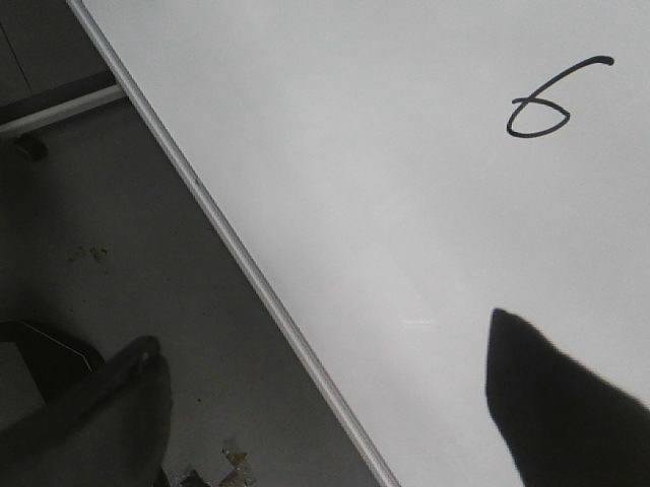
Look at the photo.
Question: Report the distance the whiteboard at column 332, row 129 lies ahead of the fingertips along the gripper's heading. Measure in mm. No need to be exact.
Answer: About 290 mm.

